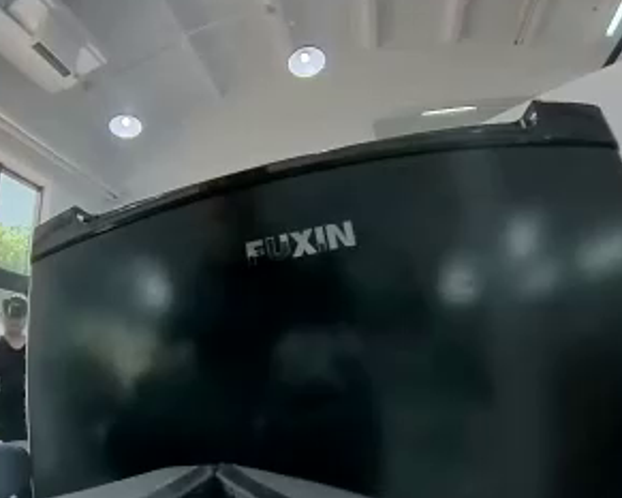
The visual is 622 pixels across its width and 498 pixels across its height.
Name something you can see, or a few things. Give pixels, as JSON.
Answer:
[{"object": "fridge", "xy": [396, 364]}]

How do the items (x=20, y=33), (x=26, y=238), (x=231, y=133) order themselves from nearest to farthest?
(x=20, y=33) < (x=26, y=238) < (x=231, y=133)

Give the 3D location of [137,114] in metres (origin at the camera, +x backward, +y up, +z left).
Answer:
(-4.976, 2.446, 2.821)

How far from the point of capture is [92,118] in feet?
15.255

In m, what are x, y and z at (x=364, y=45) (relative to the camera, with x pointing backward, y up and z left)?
(-5.096, 3.254, -0.971)

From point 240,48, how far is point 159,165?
7.731 ft

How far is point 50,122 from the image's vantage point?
12.671 ft

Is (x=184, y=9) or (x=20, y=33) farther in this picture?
(x=184, y=9)

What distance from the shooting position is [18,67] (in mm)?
3054

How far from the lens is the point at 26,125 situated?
11.277 ft

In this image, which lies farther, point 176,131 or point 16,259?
point 176,131

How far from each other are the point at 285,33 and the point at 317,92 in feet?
3.464

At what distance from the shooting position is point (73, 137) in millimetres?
4367

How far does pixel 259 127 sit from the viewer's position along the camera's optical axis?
523.8 centimetres

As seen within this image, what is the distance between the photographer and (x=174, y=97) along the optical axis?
4991mm

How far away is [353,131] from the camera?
16.908ft

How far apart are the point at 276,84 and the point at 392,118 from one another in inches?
75.48

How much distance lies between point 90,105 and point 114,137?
2.604 ft
